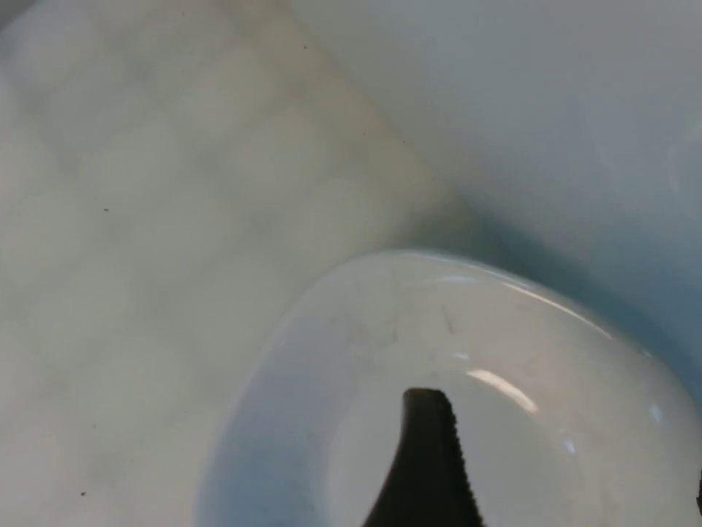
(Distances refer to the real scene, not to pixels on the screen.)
Any idea how far the spot at (178, 164) is from the spot at (395, 234)? Reply in plain English.
Answer: The distance is about 9.4 cm.
Estimate depth: the spot at (354, 282). Reply in plain English.
Answer: I'd say 22.9 cm.
How far into the scene is the spot at (58, 292), counting from the camera? Reply in plain English.
Answer: Roughly 25.5 cm.
Find which of the spot at (395, 234) and the spot at (690, 410) lies farther from the camera. Reply in plain English.
Answer: The spot at (395, 234) is deeper.
